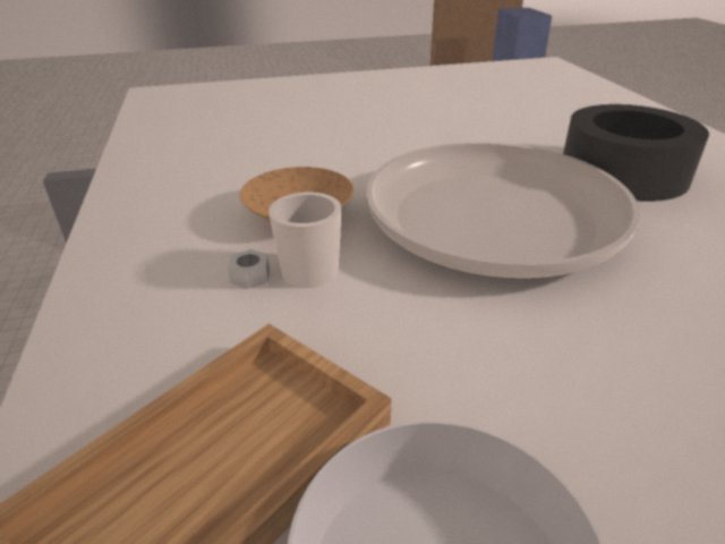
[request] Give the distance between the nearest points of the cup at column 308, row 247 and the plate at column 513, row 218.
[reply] approximately 3 centimetres
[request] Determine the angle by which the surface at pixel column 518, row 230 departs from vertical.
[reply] approximately 90 degrees
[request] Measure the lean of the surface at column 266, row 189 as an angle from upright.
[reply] approximately 48 degrees
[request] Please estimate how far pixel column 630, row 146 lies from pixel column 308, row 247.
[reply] approximately 29 centimetres
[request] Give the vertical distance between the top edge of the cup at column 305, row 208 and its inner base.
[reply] approximately 5 centimetres
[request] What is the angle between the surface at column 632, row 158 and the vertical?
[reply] approximately 0 degrees
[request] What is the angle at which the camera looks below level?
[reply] approximately 35 degrees
